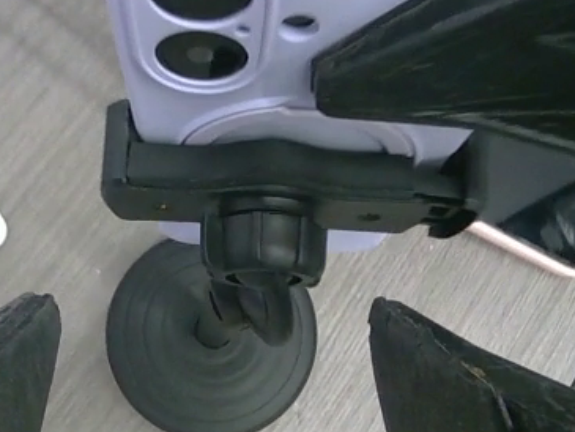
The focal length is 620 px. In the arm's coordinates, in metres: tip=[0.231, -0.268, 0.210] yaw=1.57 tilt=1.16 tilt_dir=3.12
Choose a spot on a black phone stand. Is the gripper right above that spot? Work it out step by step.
Black phone stand: pixel (185, 330)
Spot straight below the gripper: (197, 362)
Gap right in the image ≈ -0.006 m
Gap up in the image ≈ 0.016 m
Image right, in the arm's axes = (cos(yaw), sin(yaw)) = (cos(1.57), sin(1.57)) = (0.001, 1.000)
Image up, in the arm's axes = (-sin(yaw), cos(yaw)) = (-1.000, 0.001)
Move = gap right × image right + gap up × image up = -0.006 × (0.001, 1.000) + 0.016 × (-1.000, 0.001) = (-0.016, -0.006) m
New position = tip + move = (0.231, -0.268) + (-0.016, -0.006) = (0.215, -0.274) m
Distance to move = √((-0.016)² + (-0.006)²) = 0.017 m
Lined up (within 0.02 m)? 0.017 < 0.02, so yes
